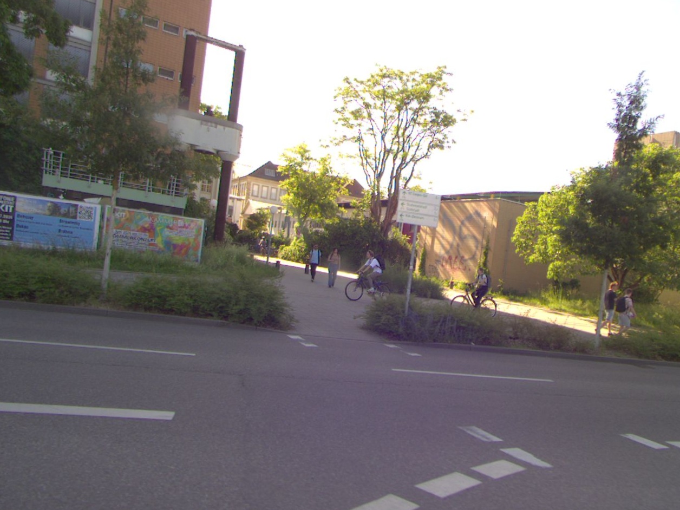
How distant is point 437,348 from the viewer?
11.8 metres

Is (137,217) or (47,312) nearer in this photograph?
(47,312)

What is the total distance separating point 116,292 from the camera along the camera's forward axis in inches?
448

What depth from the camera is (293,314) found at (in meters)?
13.9

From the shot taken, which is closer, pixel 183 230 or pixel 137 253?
pixel 137 253

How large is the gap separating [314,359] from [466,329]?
16.7 ft

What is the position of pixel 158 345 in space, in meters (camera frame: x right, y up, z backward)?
(-2.73, -1.34, -8.49)

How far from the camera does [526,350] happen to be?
12638 millimetres

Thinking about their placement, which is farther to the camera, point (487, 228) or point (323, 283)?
point (487, 228)

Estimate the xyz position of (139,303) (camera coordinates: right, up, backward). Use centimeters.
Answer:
(-391, -94, -1106)

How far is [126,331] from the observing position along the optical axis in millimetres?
9513

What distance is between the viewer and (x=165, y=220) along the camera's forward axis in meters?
20.8

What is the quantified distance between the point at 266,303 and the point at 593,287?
3098 cm

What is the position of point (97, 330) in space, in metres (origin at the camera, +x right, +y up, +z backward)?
(-3.96, -1.22, -9.29)

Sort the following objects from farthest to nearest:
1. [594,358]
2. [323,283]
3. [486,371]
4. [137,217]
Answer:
[323,283]
[137,217]
[594,358]
[486,371]

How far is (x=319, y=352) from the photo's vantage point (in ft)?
31.1

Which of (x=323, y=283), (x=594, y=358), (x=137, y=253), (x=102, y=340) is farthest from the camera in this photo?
(x=323, y=283)

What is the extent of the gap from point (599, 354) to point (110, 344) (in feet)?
37.5

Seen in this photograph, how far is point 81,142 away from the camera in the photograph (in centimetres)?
1086

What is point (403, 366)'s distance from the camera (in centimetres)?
898

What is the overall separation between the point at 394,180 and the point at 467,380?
3879 cm

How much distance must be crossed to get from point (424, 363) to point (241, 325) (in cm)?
388

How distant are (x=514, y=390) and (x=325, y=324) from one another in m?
5.90
